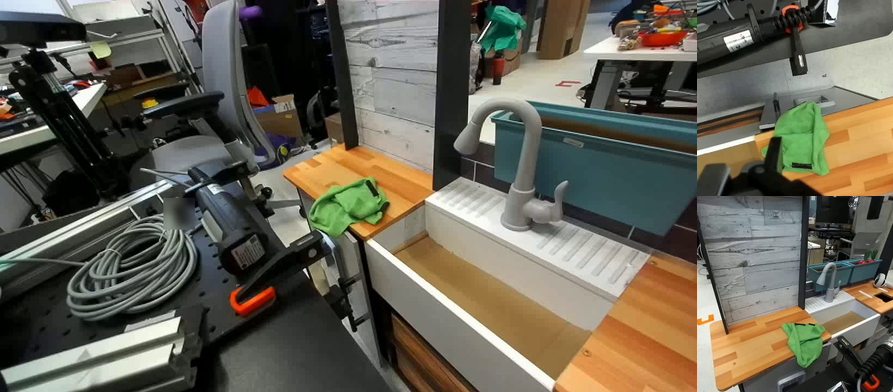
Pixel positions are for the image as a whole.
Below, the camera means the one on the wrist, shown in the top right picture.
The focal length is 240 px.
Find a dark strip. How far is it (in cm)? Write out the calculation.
Pixel: (802, 165)
Edge pixels: (791, 165), (812, 166)
Span in pixels = sqrt((812 - 791)^2 + (166 - 165)^2) = 21 px
Actual span: about 4.9 cm
Distance from the camera = focal length * actual span / span in pixels = 240 * 4.9 / 21 = 56.0 cm
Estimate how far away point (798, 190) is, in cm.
9.2
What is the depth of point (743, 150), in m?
0.65
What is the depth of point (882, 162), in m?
0.61
